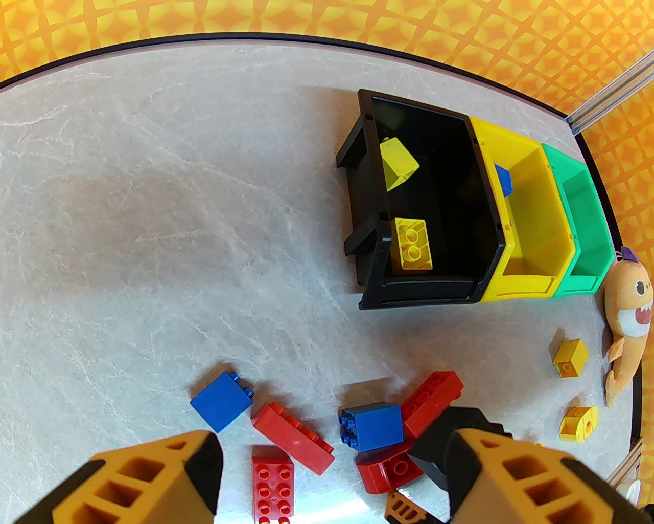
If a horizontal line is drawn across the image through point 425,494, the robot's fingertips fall above it.
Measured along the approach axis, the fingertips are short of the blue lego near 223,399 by 11 cm.
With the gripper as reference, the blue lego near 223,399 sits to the left.
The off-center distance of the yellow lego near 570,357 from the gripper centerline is 31 cm to the right.
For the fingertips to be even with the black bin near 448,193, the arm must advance 26 cm.
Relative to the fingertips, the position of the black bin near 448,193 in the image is higher.
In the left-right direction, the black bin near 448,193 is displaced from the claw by 14 cm to the right.
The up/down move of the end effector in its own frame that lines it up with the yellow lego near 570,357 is 15 cm down.
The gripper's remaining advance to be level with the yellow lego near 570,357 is 17 cm.
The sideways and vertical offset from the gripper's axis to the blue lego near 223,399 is 7 cm to the left and 11 cm down.
